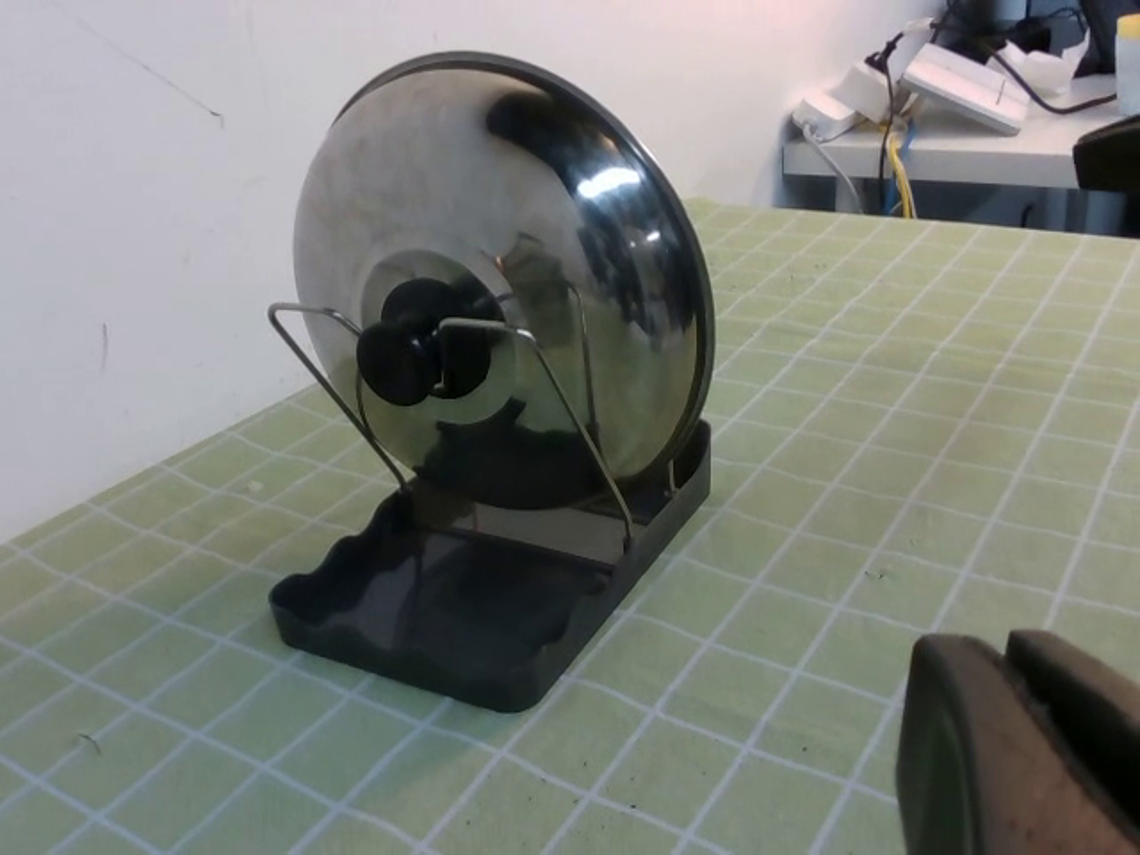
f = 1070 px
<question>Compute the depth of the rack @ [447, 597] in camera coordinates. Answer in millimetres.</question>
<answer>Roughly 513 mm from the viewpoint.</answer>
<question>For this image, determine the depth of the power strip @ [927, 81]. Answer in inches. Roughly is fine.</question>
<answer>I'd say 48 in.</answer>
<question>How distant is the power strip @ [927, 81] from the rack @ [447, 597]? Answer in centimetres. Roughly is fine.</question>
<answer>Around 98 cm.</answer>
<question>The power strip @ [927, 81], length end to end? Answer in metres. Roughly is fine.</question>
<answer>Probably 0.15 m.</answer>
